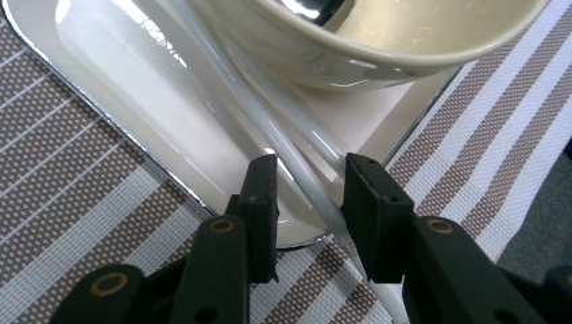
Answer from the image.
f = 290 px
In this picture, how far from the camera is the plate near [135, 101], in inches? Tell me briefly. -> Approximately 5 inches.
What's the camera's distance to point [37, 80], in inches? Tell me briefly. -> It's roughly 4 inches from the lens.
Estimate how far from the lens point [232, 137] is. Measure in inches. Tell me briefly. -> Close to 5 inches.
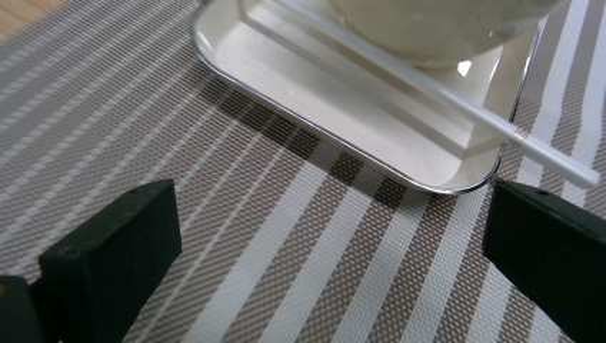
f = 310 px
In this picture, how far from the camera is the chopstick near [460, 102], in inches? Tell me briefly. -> Approximately 5 inches.
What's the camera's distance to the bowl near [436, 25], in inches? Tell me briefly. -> It's roughly 5 inches from the lens.
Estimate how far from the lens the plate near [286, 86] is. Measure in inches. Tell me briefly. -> Close to 6 inches.
